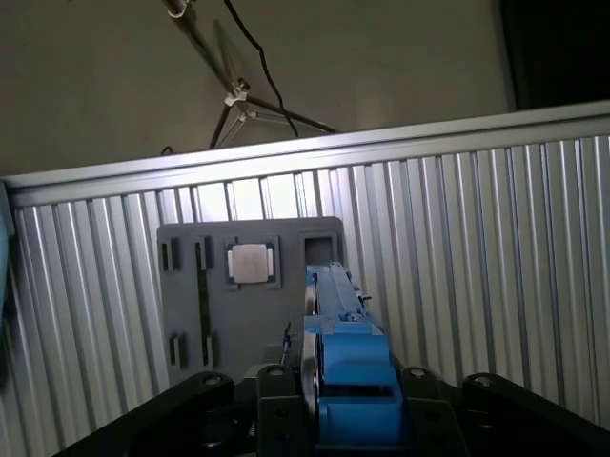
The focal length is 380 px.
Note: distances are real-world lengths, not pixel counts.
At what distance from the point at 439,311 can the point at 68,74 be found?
132.1cm

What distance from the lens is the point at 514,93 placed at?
1168 millimetres

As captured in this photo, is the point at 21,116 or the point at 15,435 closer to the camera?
the point at 15,435

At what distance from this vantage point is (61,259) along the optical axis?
424mm

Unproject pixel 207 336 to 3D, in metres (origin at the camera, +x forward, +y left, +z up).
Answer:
(0.411, 0.106, -0.112)

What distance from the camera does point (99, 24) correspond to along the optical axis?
1.171 meters

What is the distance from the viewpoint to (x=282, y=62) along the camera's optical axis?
3.848ft

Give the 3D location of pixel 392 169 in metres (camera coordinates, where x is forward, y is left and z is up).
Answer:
(0.422, -0.098, 0.072)

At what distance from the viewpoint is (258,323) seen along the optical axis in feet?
1.387

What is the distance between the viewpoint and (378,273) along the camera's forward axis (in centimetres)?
42.7

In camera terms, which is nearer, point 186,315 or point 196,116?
point 186,315

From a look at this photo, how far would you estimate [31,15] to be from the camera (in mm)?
1175

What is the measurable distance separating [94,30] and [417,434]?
145.7 centimetres

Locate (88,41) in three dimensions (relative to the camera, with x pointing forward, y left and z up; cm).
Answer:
(117.7, 68.2, 60.8)

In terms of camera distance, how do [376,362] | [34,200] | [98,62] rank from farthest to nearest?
[98,62] > [34,200] > [376,362]

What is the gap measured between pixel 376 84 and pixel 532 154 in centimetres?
84.6

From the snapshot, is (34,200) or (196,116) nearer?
(34,200)

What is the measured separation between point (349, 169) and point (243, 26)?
0.933m

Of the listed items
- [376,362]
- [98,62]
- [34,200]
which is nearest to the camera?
[376,362]

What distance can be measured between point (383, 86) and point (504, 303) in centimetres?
92.4

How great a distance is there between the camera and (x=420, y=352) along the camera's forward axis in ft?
1.413

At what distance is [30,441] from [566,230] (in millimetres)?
665

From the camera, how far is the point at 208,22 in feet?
3.819
